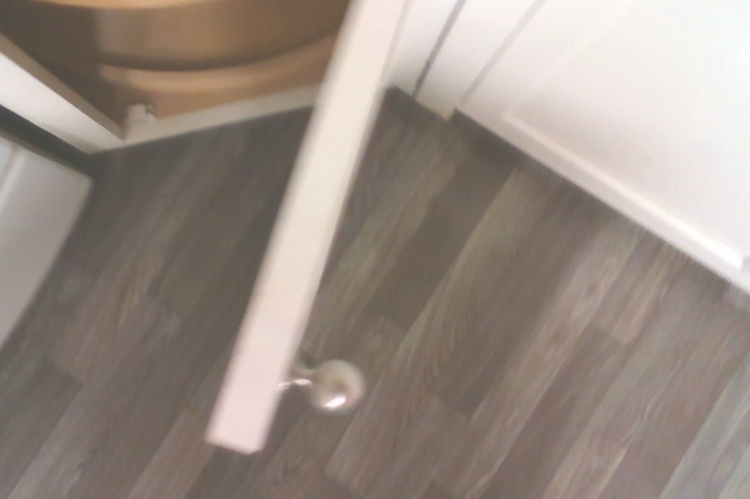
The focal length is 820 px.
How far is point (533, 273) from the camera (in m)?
1.090
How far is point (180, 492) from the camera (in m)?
1.075
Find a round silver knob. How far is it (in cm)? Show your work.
Location: (334, 387)
Endpoints: (312, 406), (338, 360)
Apparent span = sqrt((338 - 312)^2 + (406 - 360)^2) = 53 px
True span ≈ 2.2 cm
Depth = focal length * true span / apparent span = 820 * 2.2 / 53 = 34.0 cm
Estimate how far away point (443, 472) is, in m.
1.071
